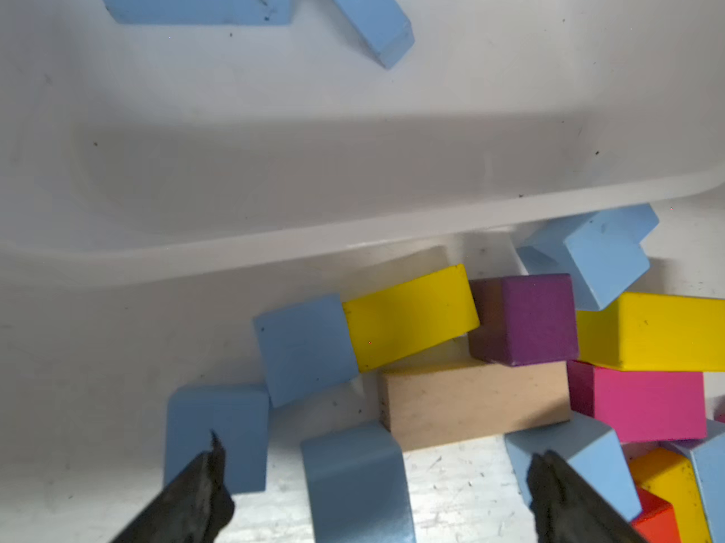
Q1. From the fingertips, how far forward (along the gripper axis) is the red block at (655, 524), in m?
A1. 0.019

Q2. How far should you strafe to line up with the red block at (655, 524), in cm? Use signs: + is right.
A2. 10.3

